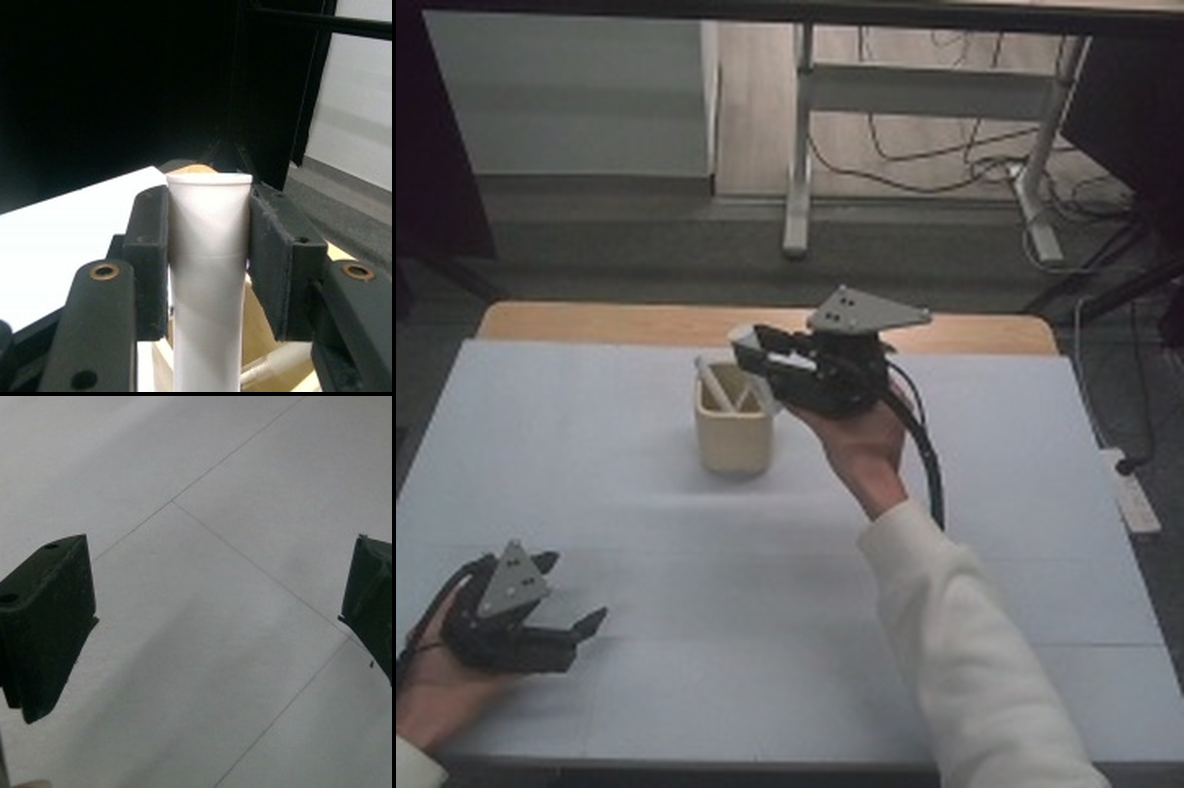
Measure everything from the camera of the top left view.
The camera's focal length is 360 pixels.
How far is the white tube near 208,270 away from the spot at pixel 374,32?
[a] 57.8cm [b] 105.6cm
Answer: b
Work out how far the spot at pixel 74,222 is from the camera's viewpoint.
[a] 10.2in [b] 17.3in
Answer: b
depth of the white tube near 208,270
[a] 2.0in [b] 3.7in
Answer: b
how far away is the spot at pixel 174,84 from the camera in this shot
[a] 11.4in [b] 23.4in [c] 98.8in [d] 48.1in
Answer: d
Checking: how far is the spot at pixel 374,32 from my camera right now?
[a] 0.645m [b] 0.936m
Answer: b
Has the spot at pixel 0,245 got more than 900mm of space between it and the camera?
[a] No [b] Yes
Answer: a
